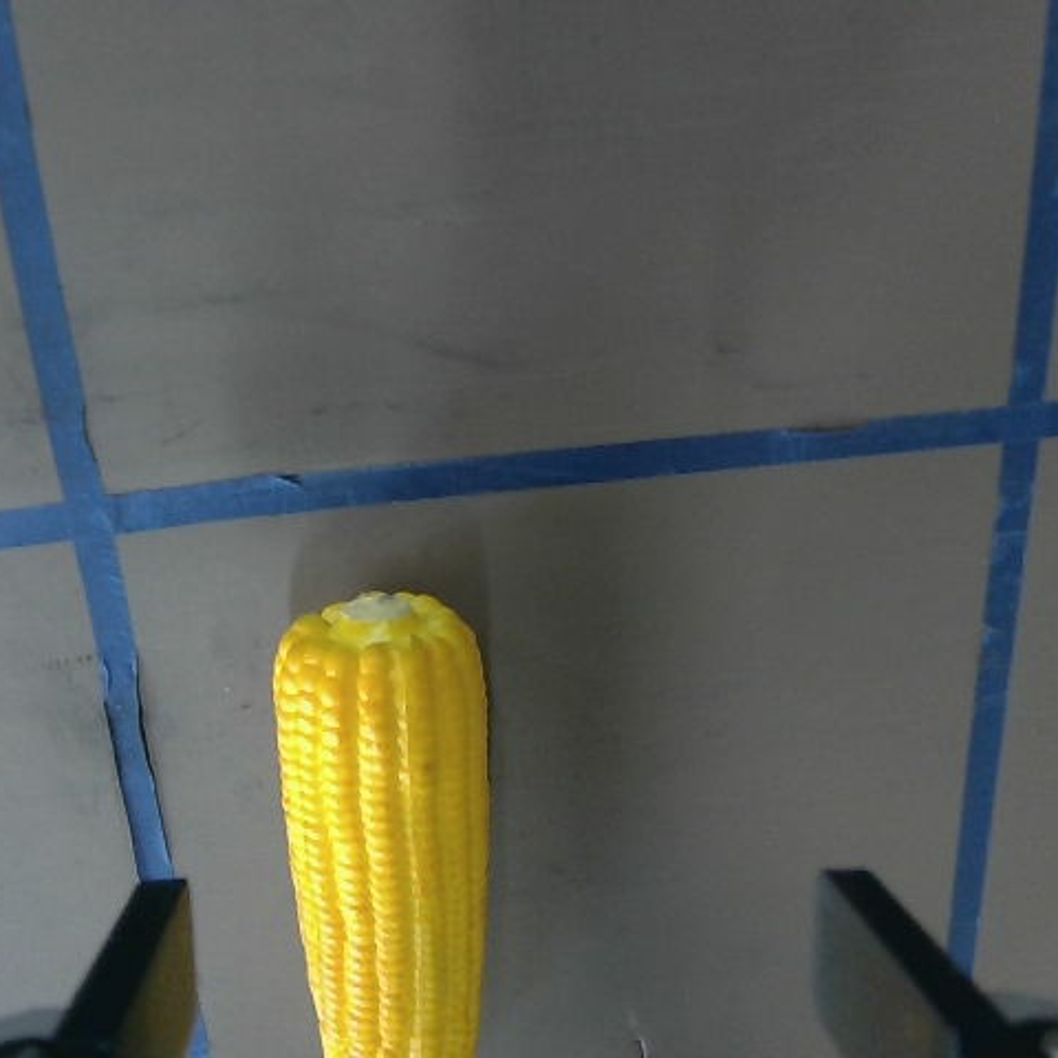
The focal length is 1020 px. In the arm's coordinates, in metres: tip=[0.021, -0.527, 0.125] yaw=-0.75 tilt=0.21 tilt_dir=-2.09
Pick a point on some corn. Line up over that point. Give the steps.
Corn: pixel (378, 673)
Spot straight below the gripper: (455, 693)
Gap right in the picture ≈ -0.017 m
Gap up in the picture ≈ 0.006 m
Picture right, in the arm's axes = (cos(yaw), sin(yaw)) = (cos(-0.75), sin(-0.75)) = (0.732, -0.682)
Picture up, in the arm's axes = (-sin(yaw), cos(yaw)) = (0.682, 0.732)
Move = gap right * picture right + gap up * picture up = -0.017 * (0.732, -0.682) + 0.006 * (0.682, 0.732) = (-0.008, 0.016) m
New position = tip + move = (0.021, -0.527) + (-0.008, 0.016) = (0.013, -0.511) m
Length of the move = sqrt((-0.008)^2 + 0.016^2) = 0.018 m
Lined up already (within 0.02 m)? 0.018 < 0.02, so yes
